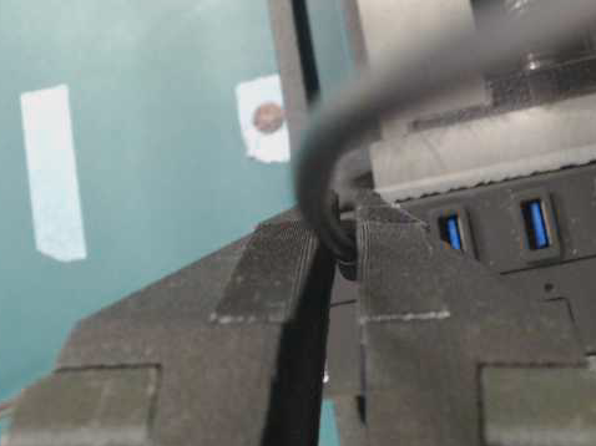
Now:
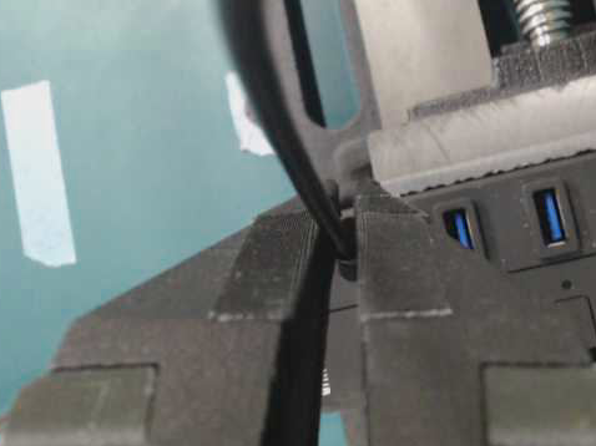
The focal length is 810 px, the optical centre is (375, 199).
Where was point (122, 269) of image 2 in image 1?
[130, 265]
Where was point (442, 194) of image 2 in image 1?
[436, 201]
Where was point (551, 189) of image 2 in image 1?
[537, 199]
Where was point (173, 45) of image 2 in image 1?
[187, 56]
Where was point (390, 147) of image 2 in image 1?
[391, 157]
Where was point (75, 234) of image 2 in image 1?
[86, 231]
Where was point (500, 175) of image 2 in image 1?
[491, 185]
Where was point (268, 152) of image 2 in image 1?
[274, 159]
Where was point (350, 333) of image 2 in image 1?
[348, 326]
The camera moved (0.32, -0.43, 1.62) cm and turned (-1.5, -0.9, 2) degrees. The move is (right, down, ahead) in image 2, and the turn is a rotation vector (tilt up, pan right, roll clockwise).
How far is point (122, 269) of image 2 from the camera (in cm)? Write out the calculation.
In image 1: (130, 265)
Lens distortion: small
Corrected for the turn = (130, 265) rotated by (1.5, 0.9, -2) degrees = (146, 252)
Disparity in x = 146 − 122 = 24 px
Pixels from centre = 146 − 375 = -229 px
Depth = (focal length × move right − pixels from centre × move ahead) / disparity = (810 × 0.32 − (-229) × 1.62) / 24 = (259.2 − (-370.98)) / 24 = 630.18 / 24 = 26.3 cm
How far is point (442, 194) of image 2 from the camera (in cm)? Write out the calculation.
In image 1: (436, 201)
Lens distortion: small
Corrected for the turn = (436, 201) rotated by (1.5, 0.9, -2) degrees = (448, 177)
Disparity in y = 177 − 194 = -17 px
Pixels from centre = 177 − 199 = -22 px
Depth = (focal length × move down − pixels from centre × move ahead) / disparity = (810 × (-0.43) − (-22) × 1.62) / (-17) = (-348.3 − (-35.64)) / (-17) = -312.66 / (-17) = 18.4 cm
